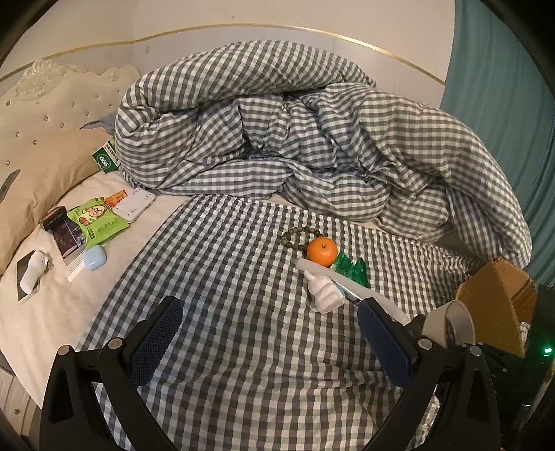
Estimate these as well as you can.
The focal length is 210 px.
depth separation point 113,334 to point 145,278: 0.08 meters
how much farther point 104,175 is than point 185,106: 0.19 meters
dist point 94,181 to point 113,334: 0.53 meters
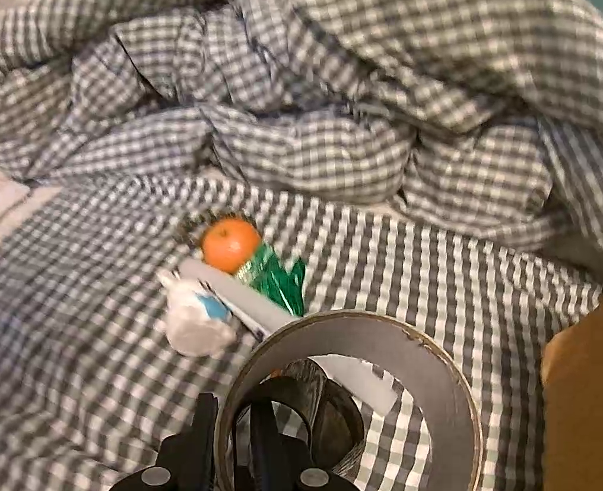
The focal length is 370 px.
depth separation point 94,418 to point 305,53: 0.14 meters
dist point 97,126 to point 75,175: 0.08 meters
